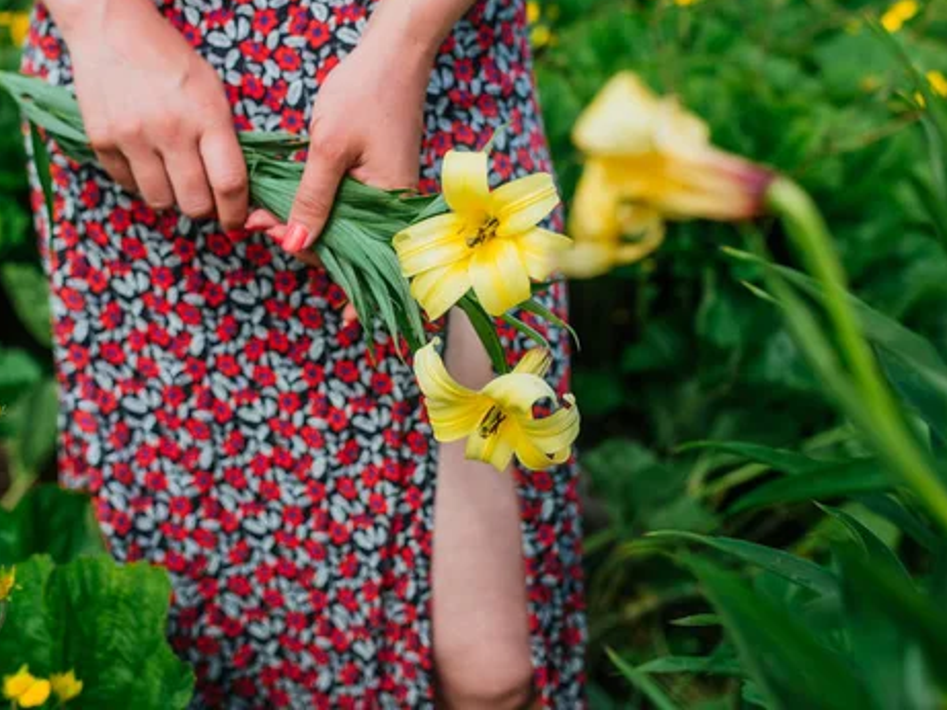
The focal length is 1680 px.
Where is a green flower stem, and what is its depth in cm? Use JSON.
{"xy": [865, 364], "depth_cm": 75.2}
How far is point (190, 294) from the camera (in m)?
1.454
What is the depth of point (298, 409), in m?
1.474
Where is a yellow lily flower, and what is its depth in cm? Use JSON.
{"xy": [648, 177], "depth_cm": 80.1}
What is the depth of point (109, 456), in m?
1.556
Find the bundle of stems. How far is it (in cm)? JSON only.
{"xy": [272, 193], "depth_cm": 129.4}
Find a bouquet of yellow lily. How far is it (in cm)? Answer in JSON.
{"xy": [403, 265], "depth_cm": 106.3}
